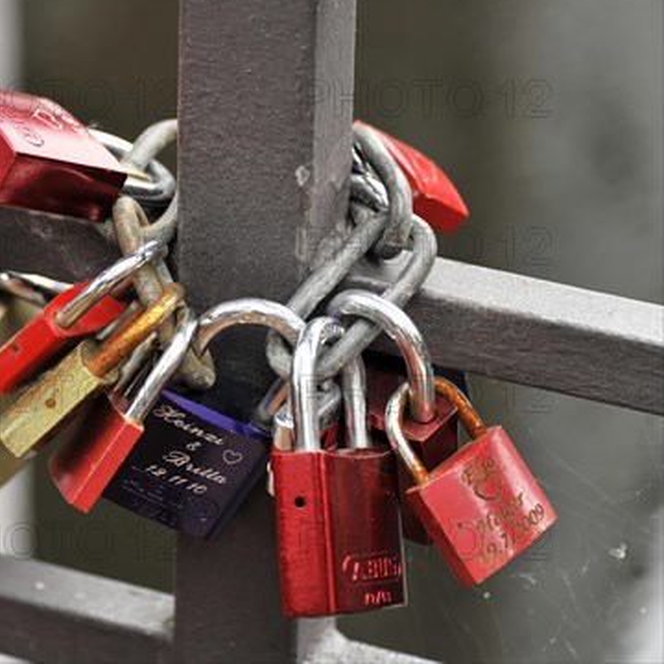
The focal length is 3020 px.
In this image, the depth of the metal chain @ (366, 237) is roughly 666 millimetres.
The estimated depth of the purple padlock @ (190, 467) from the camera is 681 millimetres.
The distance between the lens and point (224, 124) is 654 millimetres.
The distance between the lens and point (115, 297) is 685 millimetres.
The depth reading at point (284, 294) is 669 millimetres.
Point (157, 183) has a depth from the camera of 695 millimetres.
